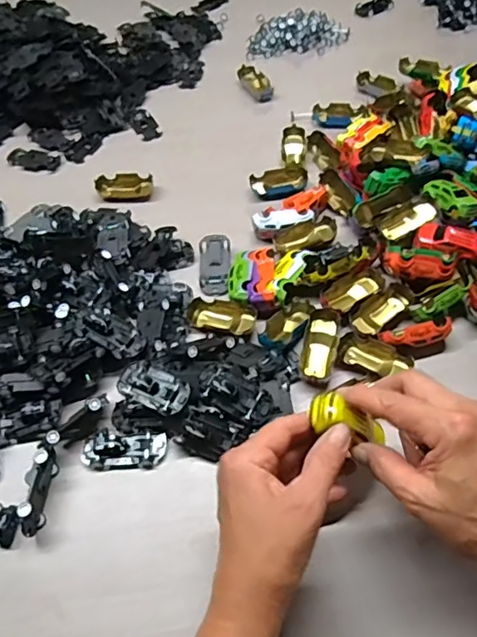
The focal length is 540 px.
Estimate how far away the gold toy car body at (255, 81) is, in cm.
71.9
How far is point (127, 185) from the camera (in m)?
0.605
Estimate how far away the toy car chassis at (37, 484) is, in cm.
40.2
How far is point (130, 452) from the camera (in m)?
0.416
